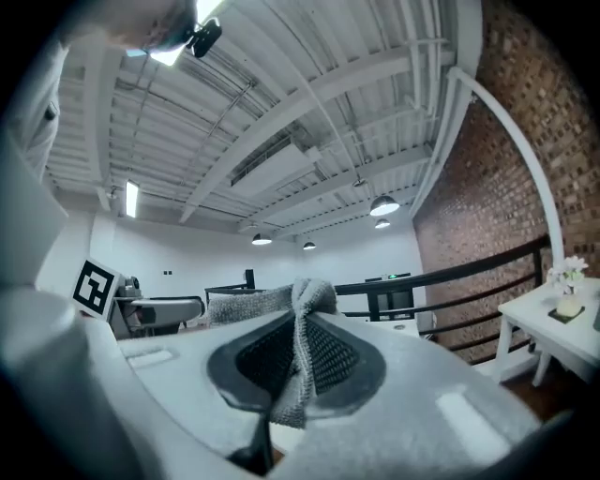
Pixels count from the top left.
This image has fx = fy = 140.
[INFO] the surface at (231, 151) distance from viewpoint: 1.7 metres
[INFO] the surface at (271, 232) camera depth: 6.2 metres
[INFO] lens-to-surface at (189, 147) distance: 1.6 metres
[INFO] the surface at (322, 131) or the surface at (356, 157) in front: The surface at (322, 131)
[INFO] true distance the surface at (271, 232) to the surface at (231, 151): 4.6 metres
